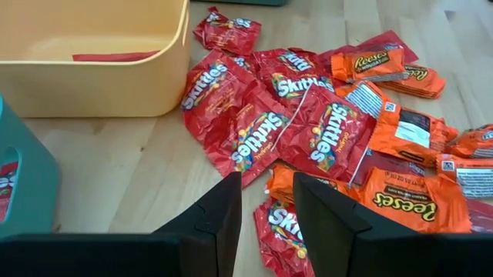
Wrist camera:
Is the strip of image to the left of the yellow bin seen at (54,87) narrower than the strip to its right?
(A) yes
(B) no
(A) yes
The yellow bin seen at (54,87) should sit in the middle of the final image. Adding canvas is not allowed, only trimming: which side, left or right?
(A) right
(B) left
(A) right
To get the teal bin seen at (28,219) more centred, should the arm rotate the camera a bit left?
(A) no
(B) yes
(B) yes
